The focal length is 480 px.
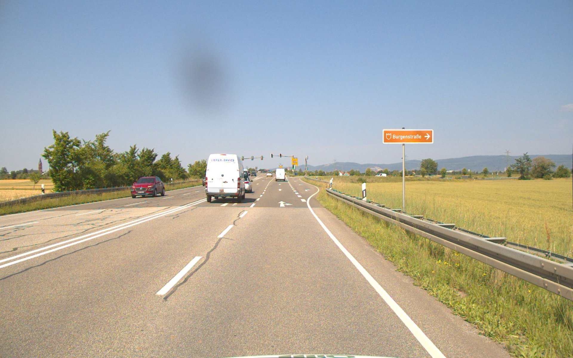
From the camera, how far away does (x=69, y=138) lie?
42.7 meters

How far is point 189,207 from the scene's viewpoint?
23372 millimetres

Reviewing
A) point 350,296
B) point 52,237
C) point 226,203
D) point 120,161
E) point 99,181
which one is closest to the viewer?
point 350,296

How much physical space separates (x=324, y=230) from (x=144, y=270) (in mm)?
7222

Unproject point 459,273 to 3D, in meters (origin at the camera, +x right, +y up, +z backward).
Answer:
(2.50, -1.37, -7.13)

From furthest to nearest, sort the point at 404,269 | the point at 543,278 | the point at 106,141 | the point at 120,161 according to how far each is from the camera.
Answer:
the point at 120,161
the point at 106,141
the point at 404,269
the point at 543,278

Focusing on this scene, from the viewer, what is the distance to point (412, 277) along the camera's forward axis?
762 cm

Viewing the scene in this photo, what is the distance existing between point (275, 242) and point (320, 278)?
4.10 m

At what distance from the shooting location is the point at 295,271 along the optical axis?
7.98 m

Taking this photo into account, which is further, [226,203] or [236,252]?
[226,203]

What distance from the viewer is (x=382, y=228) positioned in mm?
12664

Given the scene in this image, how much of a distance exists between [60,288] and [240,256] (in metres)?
3.55

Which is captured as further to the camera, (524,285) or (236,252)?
(236,252)

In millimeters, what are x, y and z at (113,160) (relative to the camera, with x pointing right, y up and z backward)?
(-19045, 1566, -51670)

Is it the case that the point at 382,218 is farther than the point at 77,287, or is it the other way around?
the point at 382,218

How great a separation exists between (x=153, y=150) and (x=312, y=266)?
66.4 metres

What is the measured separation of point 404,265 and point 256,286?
2.98 metres

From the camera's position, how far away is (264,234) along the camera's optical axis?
13149 mm

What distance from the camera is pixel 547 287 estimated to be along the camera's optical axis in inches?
190

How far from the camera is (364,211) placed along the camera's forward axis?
644 inches

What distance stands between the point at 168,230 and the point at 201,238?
6.66ft

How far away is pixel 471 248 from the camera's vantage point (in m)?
6.75

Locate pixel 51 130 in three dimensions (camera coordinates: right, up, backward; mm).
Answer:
(-20581, 3729, -41344)
